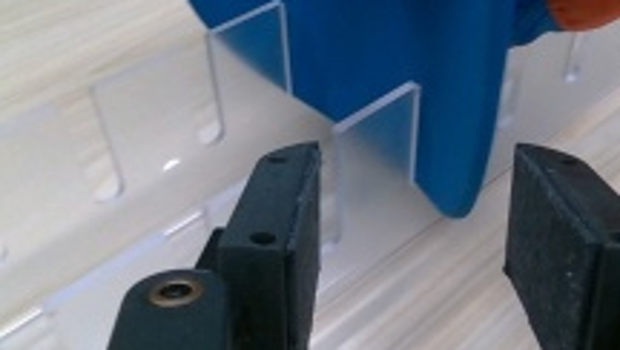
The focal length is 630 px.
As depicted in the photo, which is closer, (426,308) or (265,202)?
(265,202)

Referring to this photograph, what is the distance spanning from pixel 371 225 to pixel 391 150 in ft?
0.09

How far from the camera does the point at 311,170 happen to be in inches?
4.14

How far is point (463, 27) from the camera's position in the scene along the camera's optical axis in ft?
0.47

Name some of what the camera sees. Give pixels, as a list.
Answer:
- clear slotted rack (139,142)

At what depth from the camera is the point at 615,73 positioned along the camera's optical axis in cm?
24.9

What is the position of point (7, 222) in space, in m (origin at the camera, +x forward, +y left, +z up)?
(0.191, 0.087, -0.014)

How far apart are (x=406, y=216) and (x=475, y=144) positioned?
56 millimetres

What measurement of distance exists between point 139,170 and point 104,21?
16.9 cm

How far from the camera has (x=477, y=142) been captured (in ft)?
0.50

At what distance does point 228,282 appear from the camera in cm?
8.2

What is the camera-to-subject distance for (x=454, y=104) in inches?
6.18

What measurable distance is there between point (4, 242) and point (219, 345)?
150 mm

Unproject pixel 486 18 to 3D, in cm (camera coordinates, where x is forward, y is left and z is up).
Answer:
(13.4, -3.9, 3.4)

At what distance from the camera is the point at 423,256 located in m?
0.21

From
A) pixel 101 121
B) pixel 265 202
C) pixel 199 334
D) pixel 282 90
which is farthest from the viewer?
pixel 282 90

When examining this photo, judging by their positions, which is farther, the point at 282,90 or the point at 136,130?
the point at 282,90

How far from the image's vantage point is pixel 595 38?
22.1 cm
